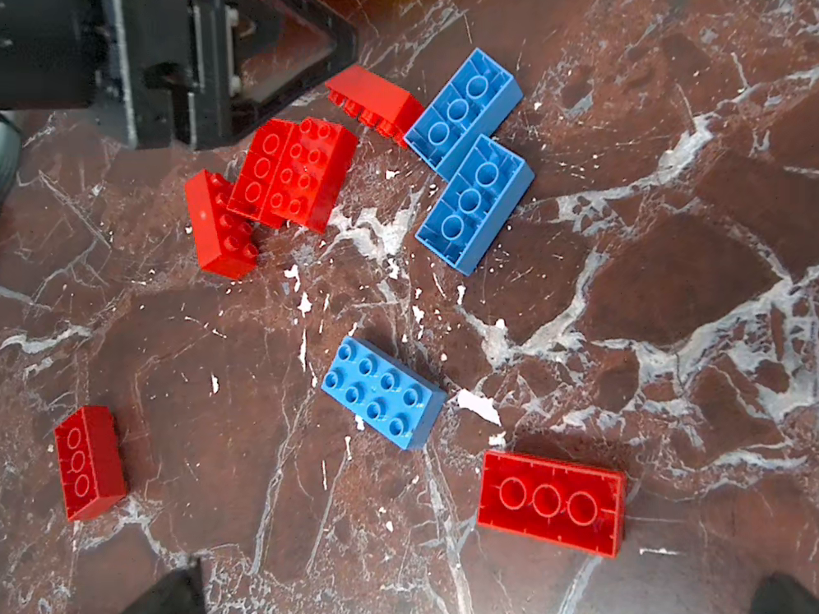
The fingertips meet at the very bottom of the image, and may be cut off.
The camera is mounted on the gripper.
How far are the gripper fingertips from the red brick near (551, 502)? Report lengths in cm.
16.6 centimetres
